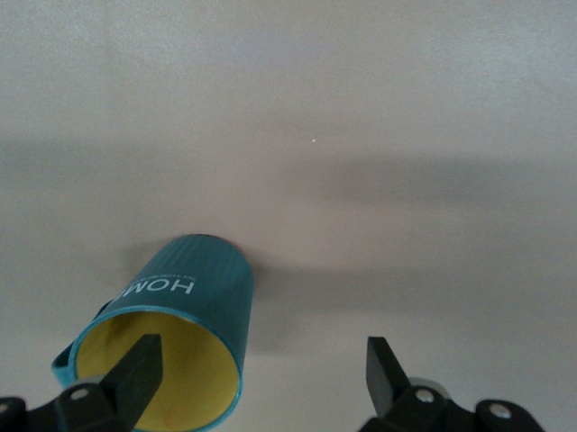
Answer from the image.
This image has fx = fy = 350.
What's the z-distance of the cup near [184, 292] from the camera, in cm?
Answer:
approximately 17.9 centimetres
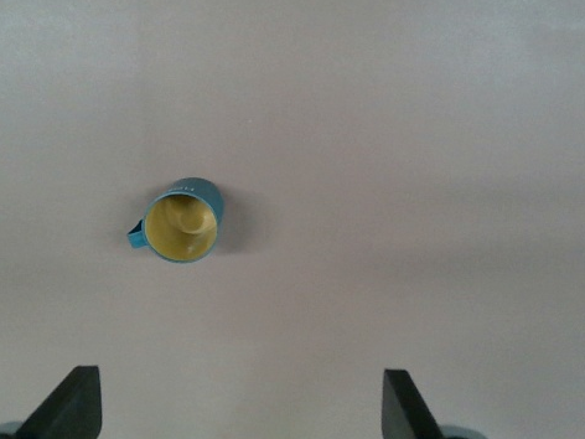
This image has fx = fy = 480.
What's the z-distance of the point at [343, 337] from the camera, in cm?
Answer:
approximately 67.4 centimetres
